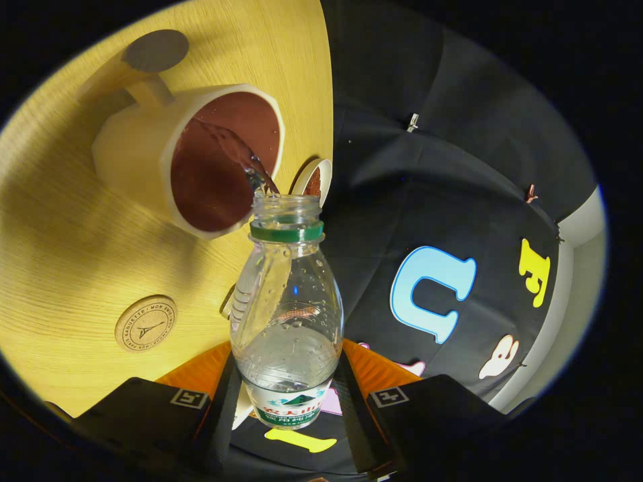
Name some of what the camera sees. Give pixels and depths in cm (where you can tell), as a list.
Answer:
- clear plastic bottle (287, 314)
- cream cup (191, 157)
- grey round disc (155, 51)
- round cork coaster (146, 323): 18.1 cm
- wooden table (57, 254)

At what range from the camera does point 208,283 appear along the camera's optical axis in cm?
30.3

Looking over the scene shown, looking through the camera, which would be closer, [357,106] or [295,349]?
[295,349]

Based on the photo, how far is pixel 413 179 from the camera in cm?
74.5

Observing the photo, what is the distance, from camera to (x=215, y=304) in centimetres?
34.1

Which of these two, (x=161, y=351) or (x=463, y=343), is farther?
(x=463, y=343)

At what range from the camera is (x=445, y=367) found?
496 millimetres

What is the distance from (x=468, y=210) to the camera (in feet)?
2.248

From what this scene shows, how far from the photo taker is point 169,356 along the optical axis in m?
0.241

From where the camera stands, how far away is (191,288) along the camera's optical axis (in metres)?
0.262

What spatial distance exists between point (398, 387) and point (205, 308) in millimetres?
338

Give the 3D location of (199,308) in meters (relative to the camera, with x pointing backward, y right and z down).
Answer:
(-0.293, -0.191, 0.123)

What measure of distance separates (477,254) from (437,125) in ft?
1.847

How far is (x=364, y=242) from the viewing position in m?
0.641

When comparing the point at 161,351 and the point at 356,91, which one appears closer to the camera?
the point at 161,351

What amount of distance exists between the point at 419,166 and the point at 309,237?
84.5cm

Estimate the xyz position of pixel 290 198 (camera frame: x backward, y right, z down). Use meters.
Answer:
(-0.088, -0.012, -0.020)

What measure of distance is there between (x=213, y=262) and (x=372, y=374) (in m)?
0.285
